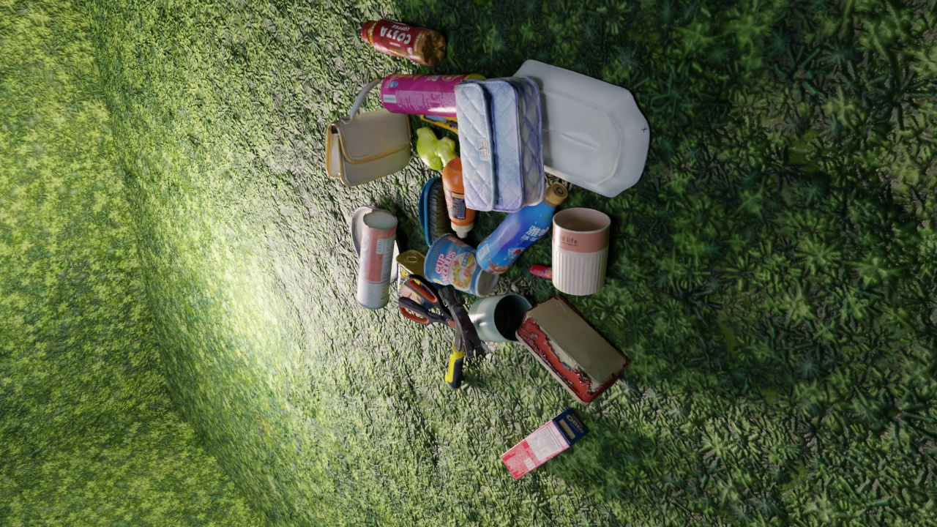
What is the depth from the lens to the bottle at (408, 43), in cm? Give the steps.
Edges: (360, 30), (446, 51)
True size across the line of sight ≈ 14.9 cm
Apparent size = sqrt((446 - 360)^2 + (51 - 30)^2) = 89 px
Focal length ≈ 670 px
Depth = focal length * true size / apparent size = 670 * 14.9 / 89 = 112.2 cm
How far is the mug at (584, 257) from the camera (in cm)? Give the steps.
Edges: (582, 207), (576, 295)
True size across the line of sight ≈ 13.1 cm
Apparent size = sqrt((582 - 576)^2 + (295 - 207)^2) = 88 px
Depth = focal length * true size / apparent size = 670 * 13.1 / 88 = 99.7 cm
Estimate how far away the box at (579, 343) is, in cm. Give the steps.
Edges: (530, 308), (609, 387)
True size across the line of sight ≈ 17.6 cm
Apparent size = sqrt((609 - 530)^2 + (387 - 308)^2) = 112 px
Depth = focal length * true size / apparent size = 670 * 17.6 / 112 = 105.3 cm
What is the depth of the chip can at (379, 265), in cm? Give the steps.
Edges: (378, 209), (370, 309)
True size across the line of sight ≈ 20.6 cm
Apparent size = sqrt((378 - 370)^2 + (309 - 209)^2) = 100 px
Depth = focal length * true size / apparent size = 670 * 20.6 / 100 = 138.0 cm
